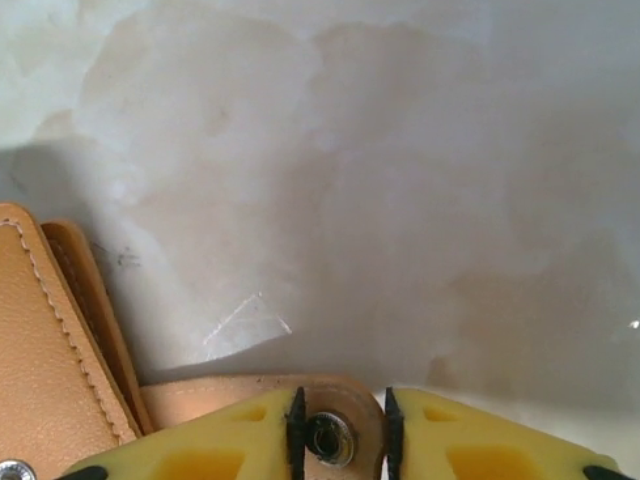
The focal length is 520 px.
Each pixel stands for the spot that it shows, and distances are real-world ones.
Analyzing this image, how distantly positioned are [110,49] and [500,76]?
7.1cm

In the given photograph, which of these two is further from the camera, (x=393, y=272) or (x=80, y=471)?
(x=393, y=272)

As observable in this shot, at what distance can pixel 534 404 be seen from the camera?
98 millimetres

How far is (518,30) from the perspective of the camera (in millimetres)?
79

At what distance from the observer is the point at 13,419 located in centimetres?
10.4

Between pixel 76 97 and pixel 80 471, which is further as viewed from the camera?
pixel 76 97

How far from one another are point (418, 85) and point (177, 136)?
4.6 cm

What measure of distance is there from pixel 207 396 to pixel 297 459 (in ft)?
0.102

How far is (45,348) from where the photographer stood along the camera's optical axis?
101 millimetres

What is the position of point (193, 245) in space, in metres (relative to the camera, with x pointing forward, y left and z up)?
(0.105, 0.025, -0.001)

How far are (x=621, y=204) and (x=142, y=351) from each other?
10.0cm

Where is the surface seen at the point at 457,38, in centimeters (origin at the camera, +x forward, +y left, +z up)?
(8.2, -2.2, 3.3)

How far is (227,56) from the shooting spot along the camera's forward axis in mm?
92

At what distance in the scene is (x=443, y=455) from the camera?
0.223 ft

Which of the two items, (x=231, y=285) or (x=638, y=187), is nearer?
(x=638, y=187)

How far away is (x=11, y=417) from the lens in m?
0.104

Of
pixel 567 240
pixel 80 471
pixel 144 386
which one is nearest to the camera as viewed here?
pixel 80 471

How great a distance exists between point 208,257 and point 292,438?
0.131 ft

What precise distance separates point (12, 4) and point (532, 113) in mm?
99

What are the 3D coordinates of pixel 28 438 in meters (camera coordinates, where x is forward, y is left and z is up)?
(0.104, 0.057, -0.039)

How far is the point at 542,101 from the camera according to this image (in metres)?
0.081

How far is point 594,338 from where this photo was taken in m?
0.091

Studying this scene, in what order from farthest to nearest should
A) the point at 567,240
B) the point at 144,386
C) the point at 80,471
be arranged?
the point at 144,386 → the point at 567,240 → the point at 80,471
